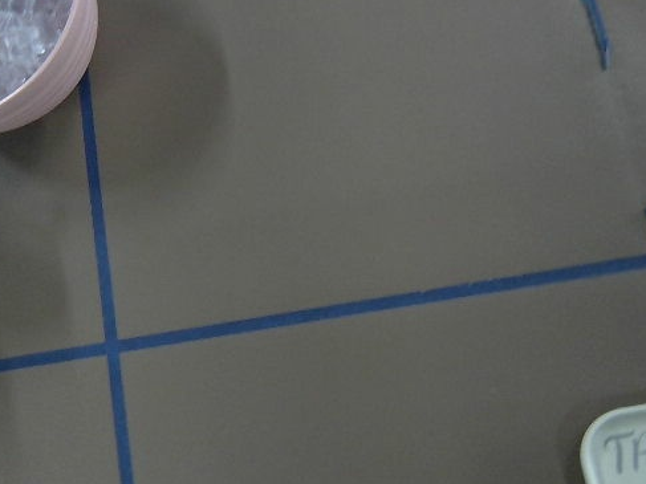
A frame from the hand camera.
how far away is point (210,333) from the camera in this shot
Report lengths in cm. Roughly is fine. 45 cm
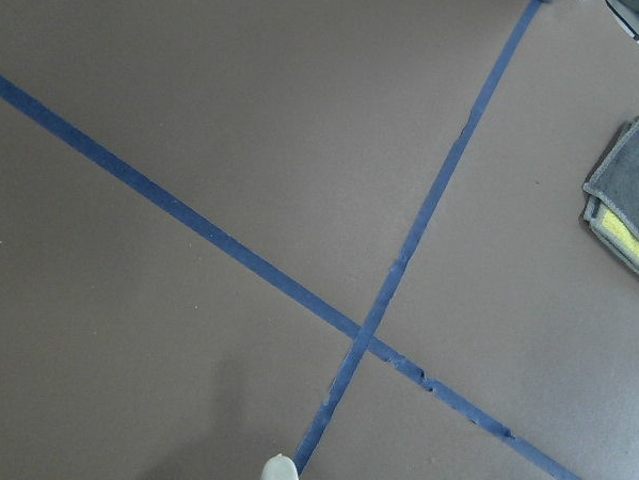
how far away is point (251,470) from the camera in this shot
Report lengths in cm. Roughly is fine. 27 cm
